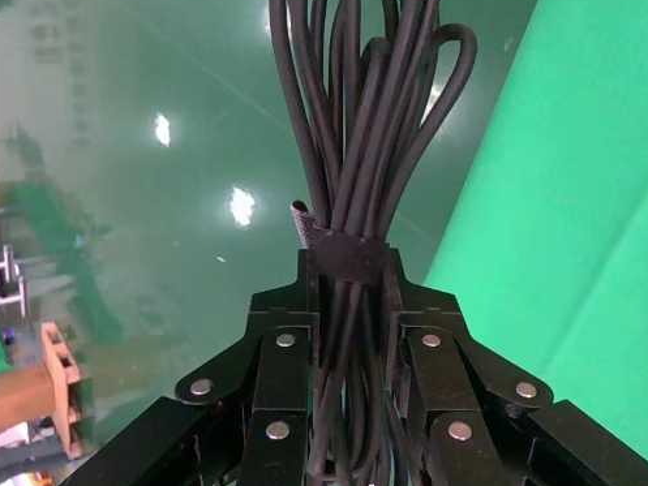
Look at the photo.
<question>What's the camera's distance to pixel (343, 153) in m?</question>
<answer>0.150 meters</answer>
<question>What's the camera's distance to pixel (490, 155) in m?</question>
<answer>0.404 meters</answer>
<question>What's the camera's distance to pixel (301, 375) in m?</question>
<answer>0.109 meters</answer>
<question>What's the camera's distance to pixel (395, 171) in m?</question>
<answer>0.148 meters</answer>
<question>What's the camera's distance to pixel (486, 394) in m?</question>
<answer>0.109 meters</answer>
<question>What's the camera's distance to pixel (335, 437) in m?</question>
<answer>0.154 meters</answer>
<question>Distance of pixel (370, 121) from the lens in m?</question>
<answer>0.141 meters</answer>
